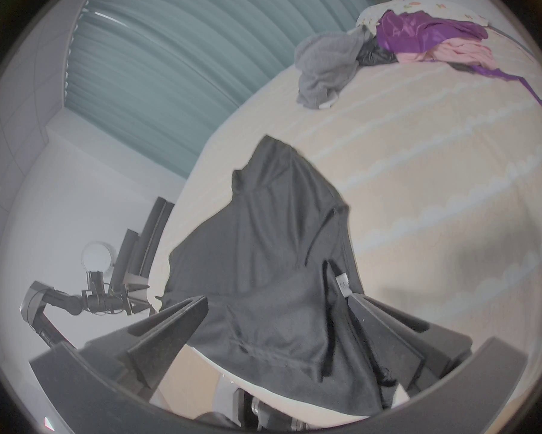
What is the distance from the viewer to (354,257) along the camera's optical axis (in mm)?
138

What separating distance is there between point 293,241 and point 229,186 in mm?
290

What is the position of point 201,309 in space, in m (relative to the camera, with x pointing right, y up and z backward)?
(-0.043, -0.056, -0.081)

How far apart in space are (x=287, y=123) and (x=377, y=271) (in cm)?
37.3

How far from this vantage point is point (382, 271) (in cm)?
11.4

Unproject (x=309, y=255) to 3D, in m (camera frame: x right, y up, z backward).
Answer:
(0.044, -0.044, -0.170)

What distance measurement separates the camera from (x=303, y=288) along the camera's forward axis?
0.500ft

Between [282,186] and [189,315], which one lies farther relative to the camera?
[282,186]

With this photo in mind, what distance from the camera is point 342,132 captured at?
0.22m

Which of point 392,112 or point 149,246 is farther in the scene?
point 149,246

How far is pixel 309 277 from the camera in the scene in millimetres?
154

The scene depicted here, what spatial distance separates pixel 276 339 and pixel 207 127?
2072 mm

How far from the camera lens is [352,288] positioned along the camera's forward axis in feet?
0.41

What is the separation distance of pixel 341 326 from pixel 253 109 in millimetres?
874

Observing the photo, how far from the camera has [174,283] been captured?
1.343ft

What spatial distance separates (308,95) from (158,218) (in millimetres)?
2465

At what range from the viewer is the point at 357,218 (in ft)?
0.50

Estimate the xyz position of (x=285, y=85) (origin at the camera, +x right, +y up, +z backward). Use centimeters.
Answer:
(6.1, 58.0, -56.2)

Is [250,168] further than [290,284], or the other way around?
[250,168]

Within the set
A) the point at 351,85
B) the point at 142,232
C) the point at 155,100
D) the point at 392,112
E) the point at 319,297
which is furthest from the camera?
the point at 142,232

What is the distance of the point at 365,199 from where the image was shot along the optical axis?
0.15 m

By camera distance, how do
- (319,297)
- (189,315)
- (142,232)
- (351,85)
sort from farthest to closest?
(142,232), (351,85), (319,297), (189,315)

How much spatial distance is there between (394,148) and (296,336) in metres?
0.24
